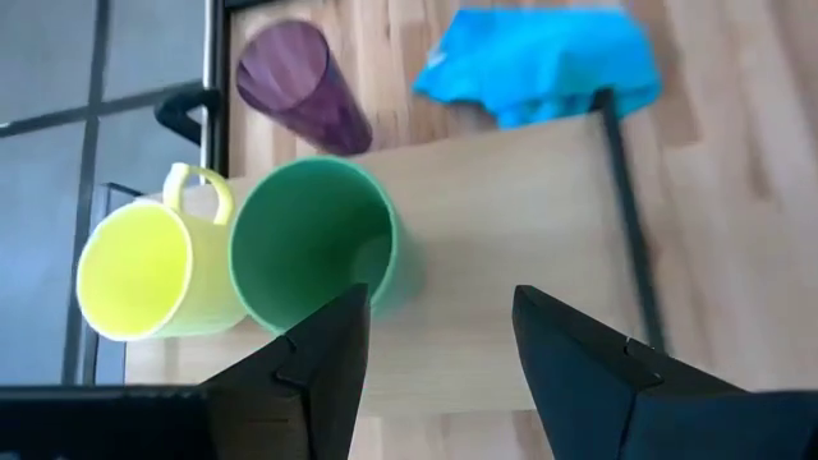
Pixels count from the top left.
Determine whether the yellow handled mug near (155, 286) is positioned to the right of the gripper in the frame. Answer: No
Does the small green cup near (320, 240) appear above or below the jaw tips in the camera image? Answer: Above
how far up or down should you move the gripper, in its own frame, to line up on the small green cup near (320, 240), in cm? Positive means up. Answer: -3.6
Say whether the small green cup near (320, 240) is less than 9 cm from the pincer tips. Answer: No
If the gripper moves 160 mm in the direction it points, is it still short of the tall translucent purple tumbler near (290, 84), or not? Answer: Yes
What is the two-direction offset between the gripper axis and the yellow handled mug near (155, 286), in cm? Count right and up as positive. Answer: [-19.7, -8.3]
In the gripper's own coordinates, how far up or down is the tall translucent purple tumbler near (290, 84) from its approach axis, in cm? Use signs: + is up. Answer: 5.4
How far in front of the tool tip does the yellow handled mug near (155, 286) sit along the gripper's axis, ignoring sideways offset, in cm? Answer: 17.0
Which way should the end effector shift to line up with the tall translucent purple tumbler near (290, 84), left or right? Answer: left
